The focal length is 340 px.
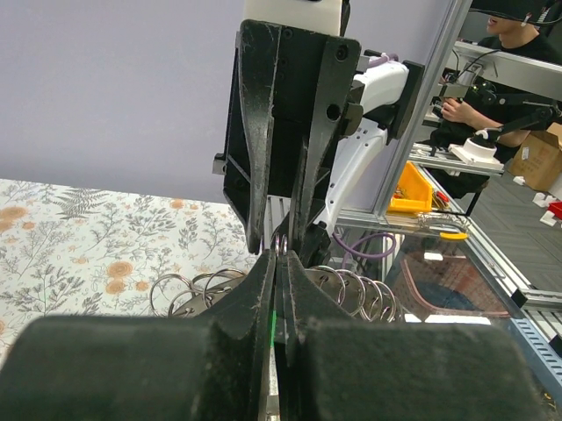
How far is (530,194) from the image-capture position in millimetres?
3815

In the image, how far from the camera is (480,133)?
1.308 m

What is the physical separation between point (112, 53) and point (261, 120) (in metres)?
0.628

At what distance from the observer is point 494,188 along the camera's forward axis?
148.78 inches

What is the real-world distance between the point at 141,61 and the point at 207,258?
40.6 cm

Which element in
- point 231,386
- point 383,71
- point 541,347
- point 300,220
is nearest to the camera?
point 231,386

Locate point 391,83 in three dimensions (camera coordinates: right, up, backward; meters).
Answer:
(0.148, 0.180, -0.466)

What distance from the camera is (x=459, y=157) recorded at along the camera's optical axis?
133.2cm

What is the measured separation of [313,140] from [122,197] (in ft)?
2.204

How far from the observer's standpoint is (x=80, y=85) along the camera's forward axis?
680mm

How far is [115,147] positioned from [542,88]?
1044mm

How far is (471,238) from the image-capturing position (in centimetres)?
87.8

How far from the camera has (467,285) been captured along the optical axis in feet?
2.349

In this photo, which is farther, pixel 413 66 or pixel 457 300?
pixel 457 300

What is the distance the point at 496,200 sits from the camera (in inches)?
137.51

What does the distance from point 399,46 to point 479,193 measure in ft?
4.291

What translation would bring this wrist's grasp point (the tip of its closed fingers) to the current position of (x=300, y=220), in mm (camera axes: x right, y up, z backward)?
(12, 16, -14)

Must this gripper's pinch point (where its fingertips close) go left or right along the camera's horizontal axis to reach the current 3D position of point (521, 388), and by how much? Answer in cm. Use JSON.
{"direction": "right", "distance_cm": 2.5}

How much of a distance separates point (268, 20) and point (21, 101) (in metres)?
0.742

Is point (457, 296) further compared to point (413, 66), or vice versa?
point (457, 296)

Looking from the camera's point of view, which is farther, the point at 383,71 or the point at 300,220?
the point at 383,71

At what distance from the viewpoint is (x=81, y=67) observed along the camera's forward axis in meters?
0.662

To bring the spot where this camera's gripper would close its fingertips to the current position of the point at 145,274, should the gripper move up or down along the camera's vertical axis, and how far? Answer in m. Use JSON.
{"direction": "down", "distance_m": 0.082}

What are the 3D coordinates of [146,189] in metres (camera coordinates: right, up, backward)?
(-0.327, 0.062, -0.813)

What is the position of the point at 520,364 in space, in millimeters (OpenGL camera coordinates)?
(22, -14, -32)

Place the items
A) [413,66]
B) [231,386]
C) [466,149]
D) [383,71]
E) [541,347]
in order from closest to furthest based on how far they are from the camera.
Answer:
[231,386], [383,71], [413,66], [541,347], [466,149]

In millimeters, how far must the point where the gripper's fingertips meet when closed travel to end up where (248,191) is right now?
72
